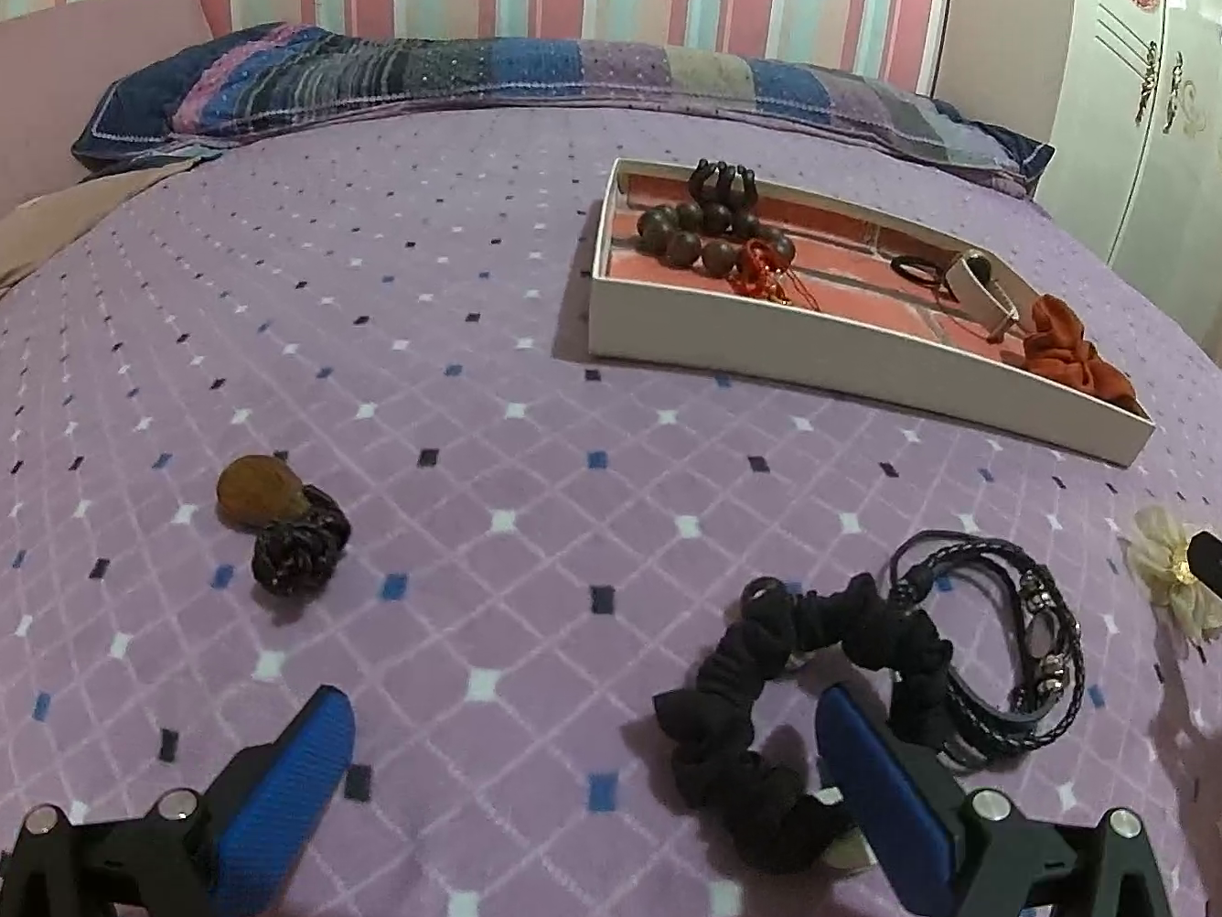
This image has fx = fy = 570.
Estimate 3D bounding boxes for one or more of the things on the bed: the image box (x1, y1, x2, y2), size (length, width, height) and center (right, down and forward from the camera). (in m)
- black scrunchie: [252, 485, 351, 598]; [0.029, 0.016, 0.025]; [-0.077, 0.023, 0.127] m

